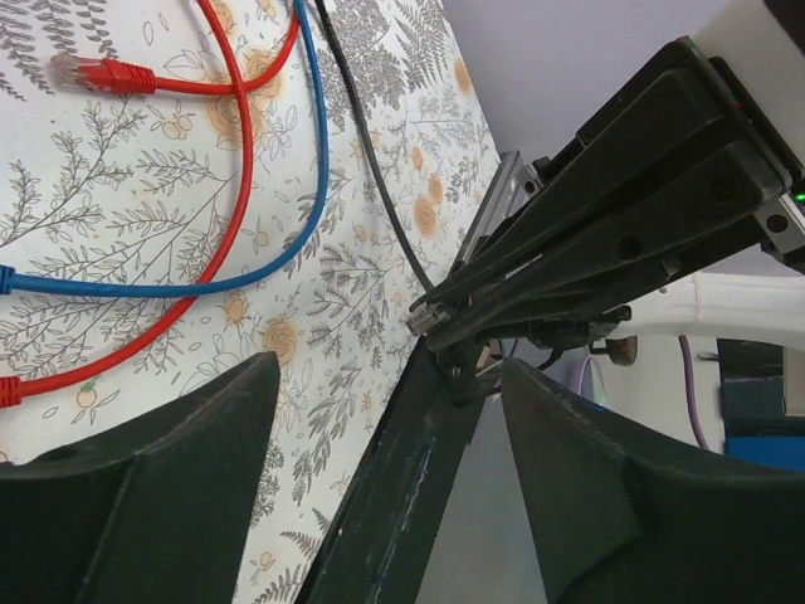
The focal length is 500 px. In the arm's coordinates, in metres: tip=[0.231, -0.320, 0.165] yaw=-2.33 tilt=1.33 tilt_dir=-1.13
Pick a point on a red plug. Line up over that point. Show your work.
Red plug: pixel (113, 76)
Where the gripper would land: (131, 388)
Gap right in the picture ≈ -0.039 m
Gap up in the picture ≈ 0.137 m
Picture right, in the arm's axes = (cos(yaw), sin(yaw)) = (cos(-2.33), sin(-2.33)) = (-0.688, -0.725)
Picture up, in the arm's axes = (-sin(yaw), cos(yaw)) = (0.725, -0.688)
Move = gap right × picture right + gap up × picture up = -0.039 × (-0.688, -0.725) + 0.137 × (0.725, -0.688) = (0.126, -0.066) m
New position = tip + move = (0.231, -0.320) + (0.126, -0.066) = (0.357, -0.386) m
Distance to move = √(0.126² + (-0.066)²) = 0.142 m
Lined up before moving (within 0.02 m)? 0.142 ≥ 0.02, so no
